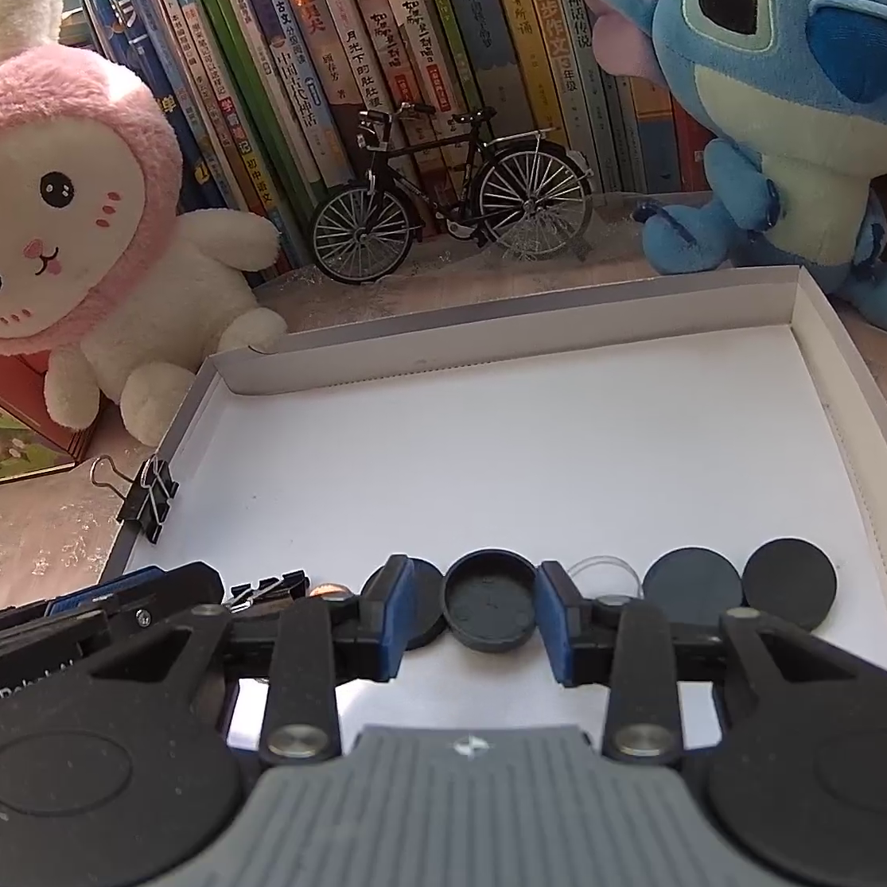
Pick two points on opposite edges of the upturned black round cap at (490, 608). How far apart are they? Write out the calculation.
True size ~ 3.4 cm
Opposite edges: (490, 549), (490, 653)
Apparent size = 653 - 549 = 104 px
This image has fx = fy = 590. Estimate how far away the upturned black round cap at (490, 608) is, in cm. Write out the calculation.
Distance from the camera = focal length * true size / apparent size = 590 * 3.4 / 104 = 19.3 cm
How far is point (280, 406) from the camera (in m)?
0.300
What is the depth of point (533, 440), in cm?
24.4
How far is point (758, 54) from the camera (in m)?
0.177
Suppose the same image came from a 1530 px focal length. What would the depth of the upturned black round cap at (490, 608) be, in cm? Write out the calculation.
Distance from the camera = focal length * true size / apparent size = 1530 * 3.4 / 104 = 50.0 cm
